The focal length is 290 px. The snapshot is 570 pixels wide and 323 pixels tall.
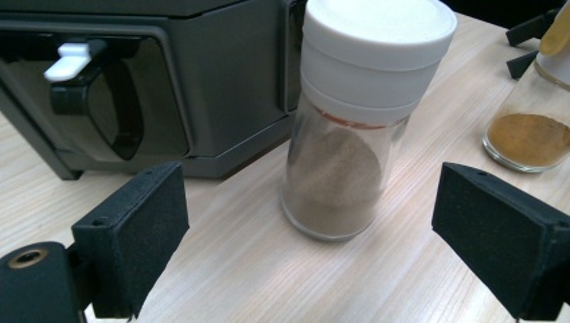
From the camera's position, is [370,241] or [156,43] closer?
[156,43]

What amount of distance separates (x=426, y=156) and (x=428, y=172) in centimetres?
1.6

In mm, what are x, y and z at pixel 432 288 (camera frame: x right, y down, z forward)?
(88, 76, 173)

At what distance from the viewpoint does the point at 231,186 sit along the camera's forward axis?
221mm

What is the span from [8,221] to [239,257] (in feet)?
0.511

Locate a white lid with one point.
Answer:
[374,67]

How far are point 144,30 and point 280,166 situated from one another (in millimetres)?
140

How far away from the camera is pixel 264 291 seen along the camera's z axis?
0.172 meters

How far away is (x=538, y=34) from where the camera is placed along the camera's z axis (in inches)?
13.96

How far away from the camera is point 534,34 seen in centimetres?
35.6

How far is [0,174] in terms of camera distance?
216 mm

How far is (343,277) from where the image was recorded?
0.177 metres

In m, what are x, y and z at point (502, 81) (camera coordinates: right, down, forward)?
(0.250, -0.093, 0.334)

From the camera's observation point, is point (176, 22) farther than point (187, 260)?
No

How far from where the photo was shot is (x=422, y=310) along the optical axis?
0.165m

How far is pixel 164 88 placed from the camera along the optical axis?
145mm

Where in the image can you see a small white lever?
[71, 59]

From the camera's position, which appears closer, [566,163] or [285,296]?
[285,296]
